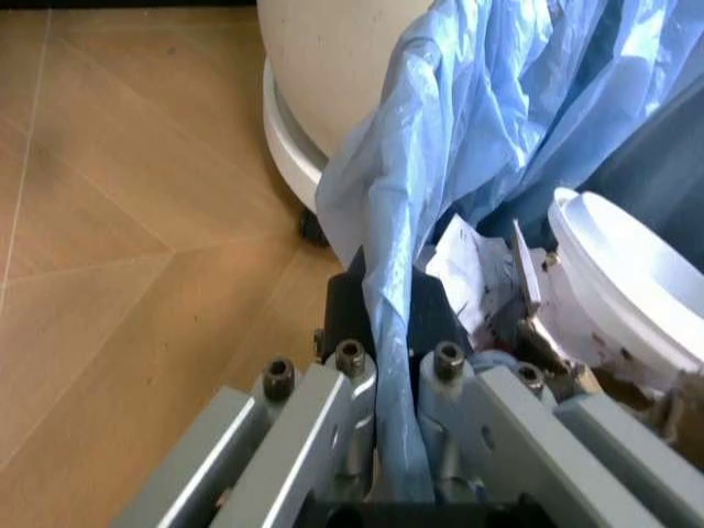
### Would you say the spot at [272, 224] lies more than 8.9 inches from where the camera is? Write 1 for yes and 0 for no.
1

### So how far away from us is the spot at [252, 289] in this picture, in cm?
48.8 centimeters

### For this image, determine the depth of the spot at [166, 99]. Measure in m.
0.592 meters

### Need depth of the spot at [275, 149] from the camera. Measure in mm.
492 millimeters

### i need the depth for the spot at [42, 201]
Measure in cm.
48.3 centimeters

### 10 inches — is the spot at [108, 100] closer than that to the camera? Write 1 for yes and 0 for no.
0

